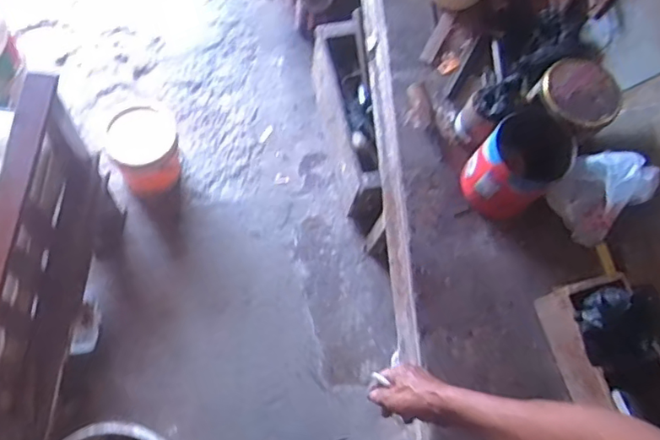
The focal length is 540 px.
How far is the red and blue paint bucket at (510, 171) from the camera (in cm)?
102.8
